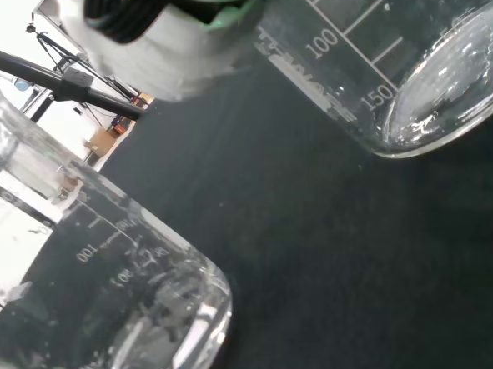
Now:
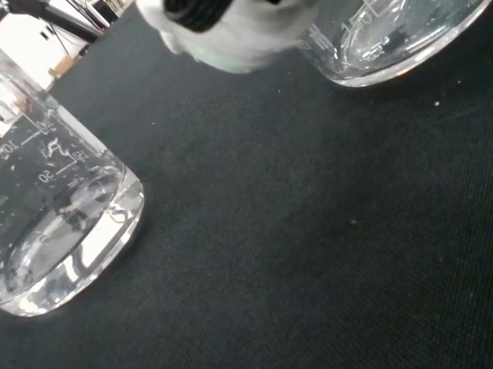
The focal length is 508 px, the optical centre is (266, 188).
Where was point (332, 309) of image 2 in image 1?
out of view
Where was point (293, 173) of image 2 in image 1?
[403, 263]
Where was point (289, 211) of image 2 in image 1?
[412, 311]
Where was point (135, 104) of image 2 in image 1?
[194, 184]
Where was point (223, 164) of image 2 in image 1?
[314, 252]
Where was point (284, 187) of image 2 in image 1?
[397, 281]
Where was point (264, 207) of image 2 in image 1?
[378, 305]
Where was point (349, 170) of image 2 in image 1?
[476, 260]
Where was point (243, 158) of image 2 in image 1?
[335, 245]
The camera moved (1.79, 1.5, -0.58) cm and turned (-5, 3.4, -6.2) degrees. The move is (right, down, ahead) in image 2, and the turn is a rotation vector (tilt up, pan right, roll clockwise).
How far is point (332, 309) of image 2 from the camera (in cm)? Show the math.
In image 1: out of view, so can't triangulate
Estimated depth ≈ 9.6 cm
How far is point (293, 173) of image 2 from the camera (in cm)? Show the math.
In image 1: (403, 263)
Lens distortion: small
With the camera's turn undone = (403, 263) rotated by (5, -3.4, 6.2) degrees = (364, 230)
Parallax in x = 364 - 293 = 71 px
Pixels from centre = 364 - 266 = 98 px
Depth = (focal length * move right - pixels from centre * move ahead) / parallax = (508 * 1.79 - 98 * (-0.58)) / 71 = (909.32 - (-56.84)) / 71 = 966.16 / 71 = 13.6 cm
